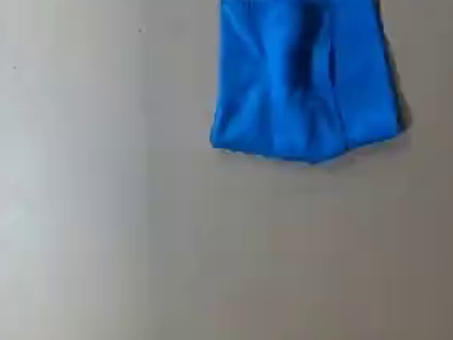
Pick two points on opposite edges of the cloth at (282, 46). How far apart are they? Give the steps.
Physical span ≈ 13.8 cm
Edge pixels: (220, 57), (381, 30)
Apparent span = sqrt((381 - 220)^2 + (57 - 30)^2) = 163 px
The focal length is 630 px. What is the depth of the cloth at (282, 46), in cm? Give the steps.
Depth = focal length * physical span / apparent span = 630 * 13.8 / 163 = 53.3 cm
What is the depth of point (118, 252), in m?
0.583
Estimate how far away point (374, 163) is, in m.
0.563
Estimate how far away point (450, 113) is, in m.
0.551
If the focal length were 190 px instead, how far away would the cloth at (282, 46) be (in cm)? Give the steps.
Depth = focal length * physical span / apparent span = 190 * 13.8 / 163 = 16.1 cm
